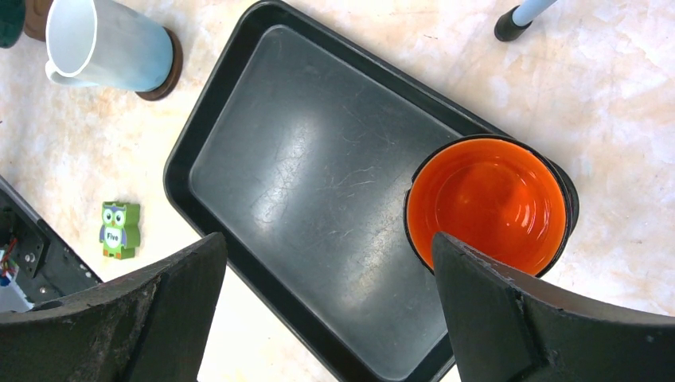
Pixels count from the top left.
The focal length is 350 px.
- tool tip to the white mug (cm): 32.8
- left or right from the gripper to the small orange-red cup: right
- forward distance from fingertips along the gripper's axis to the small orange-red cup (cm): 8.7
